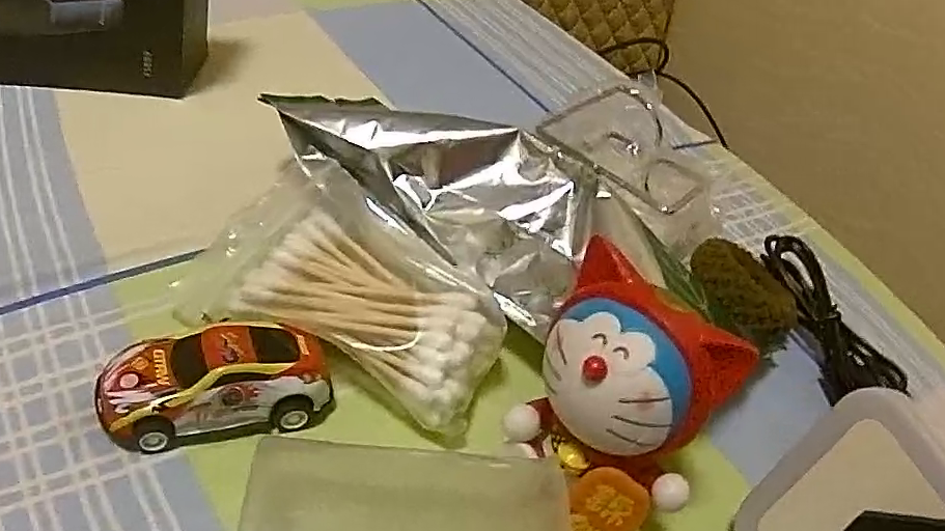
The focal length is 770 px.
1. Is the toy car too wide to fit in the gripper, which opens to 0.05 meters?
No
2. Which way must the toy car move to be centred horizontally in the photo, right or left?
Right
